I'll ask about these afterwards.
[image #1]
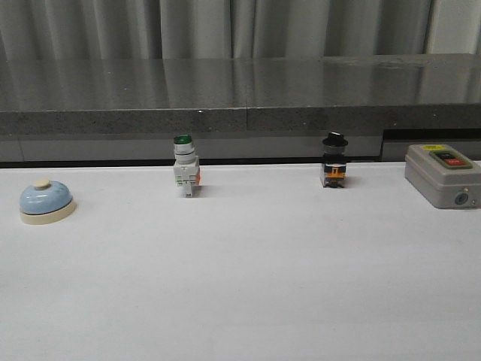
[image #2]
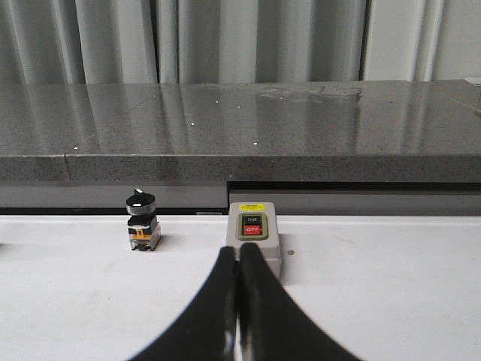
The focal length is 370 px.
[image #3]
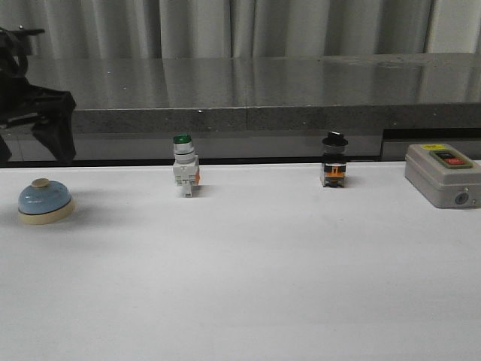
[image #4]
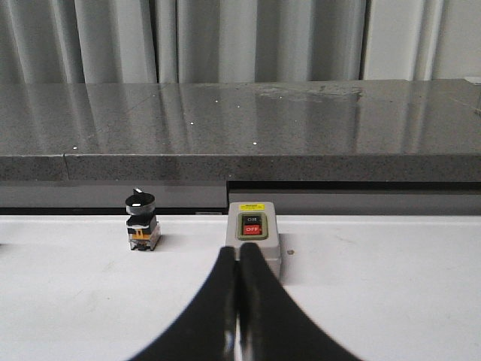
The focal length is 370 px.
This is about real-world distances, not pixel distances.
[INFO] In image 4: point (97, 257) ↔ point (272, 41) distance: 87.8 cm.
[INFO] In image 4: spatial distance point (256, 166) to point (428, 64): 79.2 cm.
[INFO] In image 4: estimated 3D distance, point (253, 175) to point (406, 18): 78.8 cm.
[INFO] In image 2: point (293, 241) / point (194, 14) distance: 81.2 cm.
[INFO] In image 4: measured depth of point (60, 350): 32.8 cm.
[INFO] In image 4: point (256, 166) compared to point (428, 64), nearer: Point (256, 166).
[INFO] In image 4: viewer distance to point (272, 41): 112.1 cm.
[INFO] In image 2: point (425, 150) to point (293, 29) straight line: 71.4 cm.
